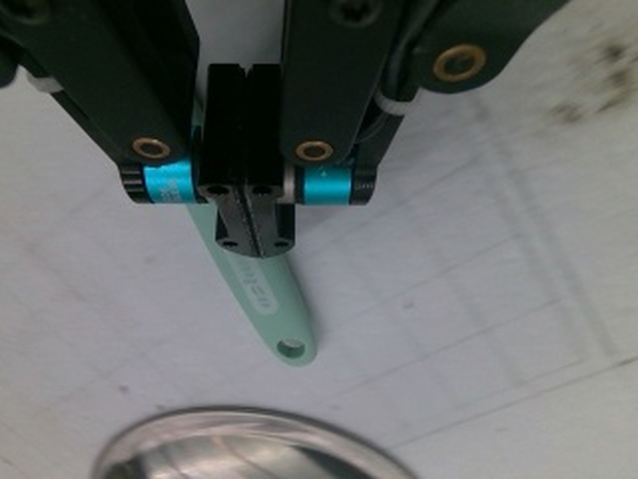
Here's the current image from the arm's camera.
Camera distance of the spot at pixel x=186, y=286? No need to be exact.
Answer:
About 13 centimetres.
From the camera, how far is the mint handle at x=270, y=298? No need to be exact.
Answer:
About 12 centimetres.
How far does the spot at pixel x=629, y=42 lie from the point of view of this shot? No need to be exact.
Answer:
About 9 centimetres.
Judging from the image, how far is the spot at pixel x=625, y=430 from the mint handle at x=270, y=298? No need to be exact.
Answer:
About 12 centimetres.
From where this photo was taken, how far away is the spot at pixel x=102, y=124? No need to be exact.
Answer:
About 6 centimetres.
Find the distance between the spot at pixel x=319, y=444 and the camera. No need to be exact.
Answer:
About 15 centimetres.
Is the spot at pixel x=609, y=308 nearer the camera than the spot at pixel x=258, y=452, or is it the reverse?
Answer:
The spot at pixel x=609, y=308.
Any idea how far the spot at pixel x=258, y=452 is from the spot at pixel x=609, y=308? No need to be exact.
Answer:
About 12 centimetres.
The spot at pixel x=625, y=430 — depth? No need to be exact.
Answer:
About 14 centimetres.
